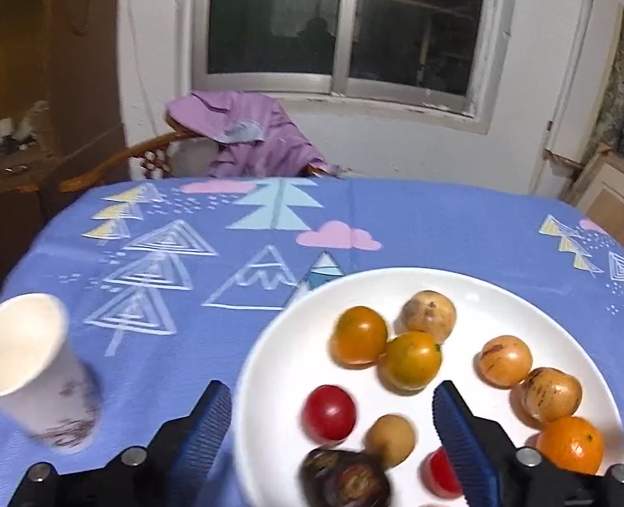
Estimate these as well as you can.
[INFO] camera depth of the spot at 274,367: 0.202 m.
[INFO] depth of the spot at 483,159: 1.266 m.
[INFO] the spot at 400,319 depth from viewpoint: 0.244 m.
[INFO] depth reading for the spot at 51,172: 0.724 m.
[INFO] farther target (the spot at 475,454, the spot at 458,202): The spot at 458,202.
